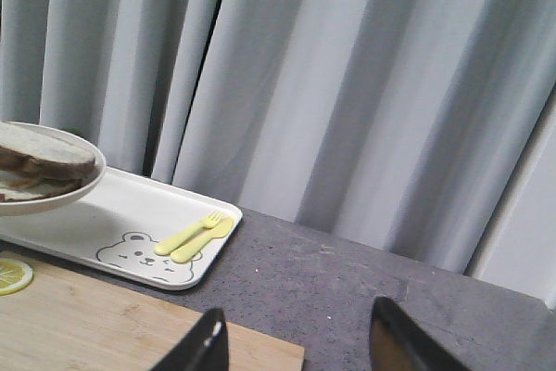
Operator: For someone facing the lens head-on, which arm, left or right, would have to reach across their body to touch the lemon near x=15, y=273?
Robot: left
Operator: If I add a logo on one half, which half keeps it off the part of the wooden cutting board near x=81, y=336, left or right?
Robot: right
